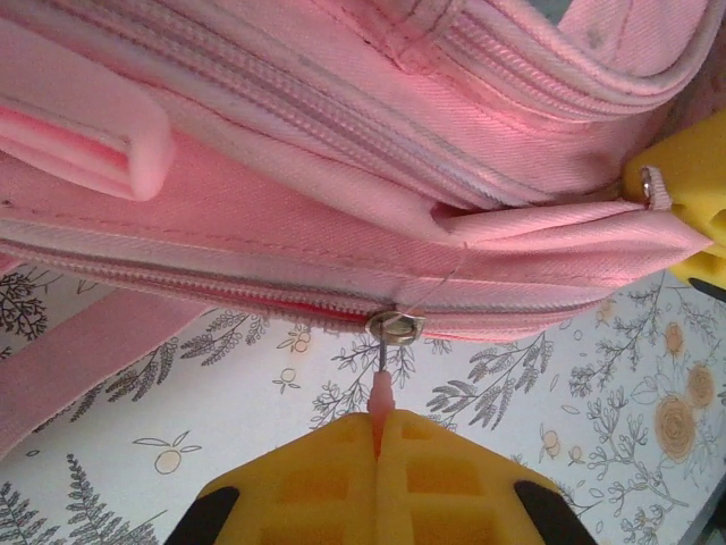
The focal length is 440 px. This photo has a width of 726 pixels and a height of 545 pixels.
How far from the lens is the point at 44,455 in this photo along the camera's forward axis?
142 mm

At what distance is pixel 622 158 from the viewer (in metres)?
0.120

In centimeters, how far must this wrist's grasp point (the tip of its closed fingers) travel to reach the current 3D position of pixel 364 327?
2.3

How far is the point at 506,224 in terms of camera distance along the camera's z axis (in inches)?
3.71

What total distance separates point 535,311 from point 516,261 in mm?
13

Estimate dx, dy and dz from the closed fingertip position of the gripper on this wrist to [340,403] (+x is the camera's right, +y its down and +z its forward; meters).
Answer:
(-0.013, 0.021, 0.094)

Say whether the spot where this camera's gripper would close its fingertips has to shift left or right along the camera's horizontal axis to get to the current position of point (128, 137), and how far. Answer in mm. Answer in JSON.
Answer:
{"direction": "left", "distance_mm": 41}

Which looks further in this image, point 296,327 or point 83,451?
point 296,327

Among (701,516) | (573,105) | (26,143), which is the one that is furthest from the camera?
(701,516)

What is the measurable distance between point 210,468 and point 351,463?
115 millimetres

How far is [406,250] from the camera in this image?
0.094m

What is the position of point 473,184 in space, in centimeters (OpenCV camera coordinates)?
(2.3, -1.9, 9.4)

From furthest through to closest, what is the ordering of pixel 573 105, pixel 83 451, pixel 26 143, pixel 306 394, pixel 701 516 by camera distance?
1. pixel 701 516
2. pixel 306 394
3. pixel 83 451
4. pixel 573 105
5. pixel 26 143

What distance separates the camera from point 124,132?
0.235ft

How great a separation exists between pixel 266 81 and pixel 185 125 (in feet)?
0.052

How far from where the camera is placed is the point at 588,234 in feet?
0.332

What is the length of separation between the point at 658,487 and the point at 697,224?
0.728 ft

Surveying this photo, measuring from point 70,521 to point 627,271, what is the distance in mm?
183

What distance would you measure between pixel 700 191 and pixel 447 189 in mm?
68

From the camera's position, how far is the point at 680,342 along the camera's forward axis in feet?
0.959

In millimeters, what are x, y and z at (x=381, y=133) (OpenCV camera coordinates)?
(3, -27, 85)

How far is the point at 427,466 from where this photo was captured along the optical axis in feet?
0.232

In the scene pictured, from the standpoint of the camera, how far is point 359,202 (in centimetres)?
8.7

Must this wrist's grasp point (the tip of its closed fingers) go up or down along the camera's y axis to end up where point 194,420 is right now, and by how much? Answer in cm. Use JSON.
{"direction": "down", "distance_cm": 2.0}

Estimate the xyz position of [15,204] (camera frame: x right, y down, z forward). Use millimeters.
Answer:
(-60, -12, 75)

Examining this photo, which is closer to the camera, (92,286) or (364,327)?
(364,327)
